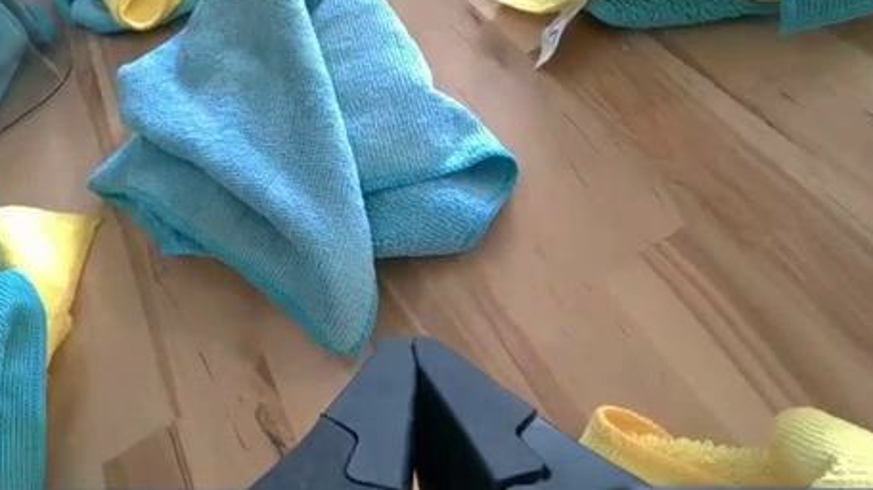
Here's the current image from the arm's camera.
Input: check: width of the blue towel near (305, 167) < 80 millimetres?
Output: no
Input: hey which is further back, the blue towel near (305, 167) or the small yellow cloth near (820, 454)
Output: My answer is the blue towel.
